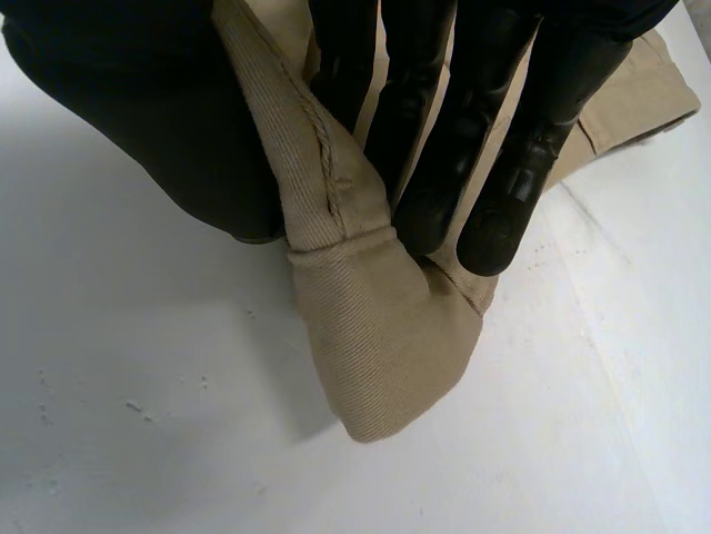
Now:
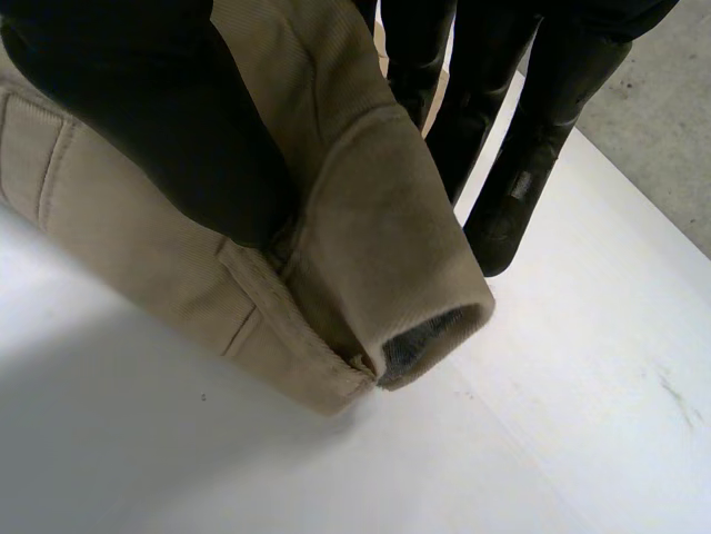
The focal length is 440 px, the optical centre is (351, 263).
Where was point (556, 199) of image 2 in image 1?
[705, 207]
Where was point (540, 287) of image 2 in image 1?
[668, 281]
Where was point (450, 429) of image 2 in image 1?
[569, 360]
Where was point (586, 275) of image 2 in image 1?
[710, 288]
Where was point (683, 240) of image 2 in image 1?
out of view
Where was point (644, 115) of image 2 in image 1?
out of view
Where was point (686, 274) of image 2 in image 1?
out of view
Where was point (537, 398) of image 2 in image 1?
[638, 370]
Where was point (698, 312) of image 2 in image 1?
out of view
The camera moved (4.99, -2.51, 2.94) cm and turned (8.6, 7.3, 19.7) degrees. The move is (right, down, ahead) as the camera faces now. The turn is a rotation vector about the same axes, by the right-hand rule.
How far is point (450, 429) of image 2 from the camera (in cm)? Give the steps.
In image 1: (569, 360)
Lens distortion: small
With the camera's turn undone = (569, 360) rotated by (-8.6, -7.3, -19.7) degrees = (539, 354)
Shift in x = 539 − 450 = 89 px
Pixels from centre = 539 − 351 = 188 px
Depth = (focal length × move right − pixels from centre × move ahead) ÷ shift = (440 × 4.99 − 188 × 2.94) ÷ 89 = (2195.6 − 552.72) ÷ 89 = 1642.88 ÷ 89 = 18.5 cm
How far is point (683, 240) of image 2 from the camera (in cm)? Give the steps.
In image 1: out of view, so can't triangulate
Depth ≈ 56.1 cm
